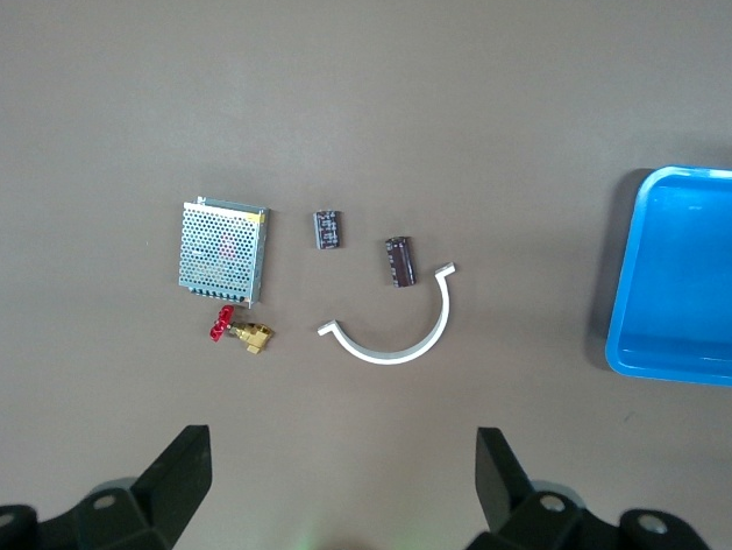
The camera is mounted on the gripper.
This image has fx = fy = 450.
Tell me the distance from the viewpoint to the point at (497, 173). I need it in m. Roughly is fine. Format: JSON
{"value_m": 0.57}
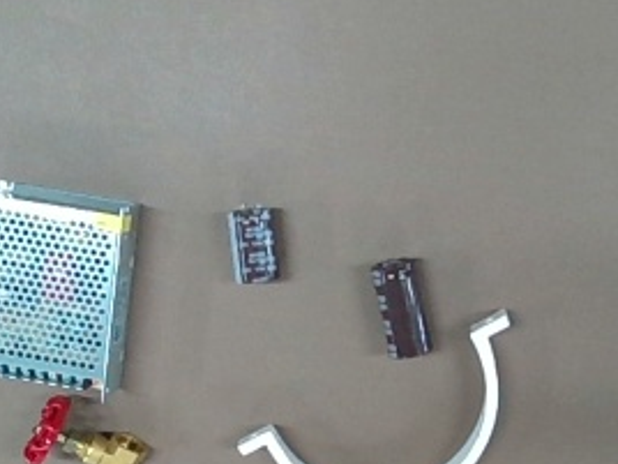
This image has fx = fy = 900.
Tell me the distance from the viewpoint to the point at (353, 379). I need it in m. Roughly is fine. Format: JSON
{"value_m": 0.60}
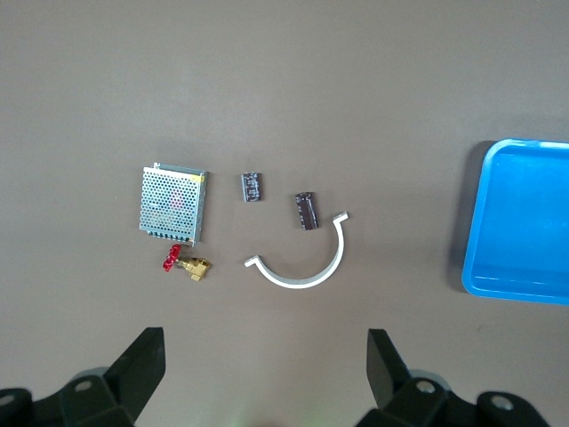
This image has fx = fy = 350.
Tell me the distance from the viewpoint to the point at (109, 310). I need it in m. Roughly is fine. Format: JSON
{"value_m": 0.67}
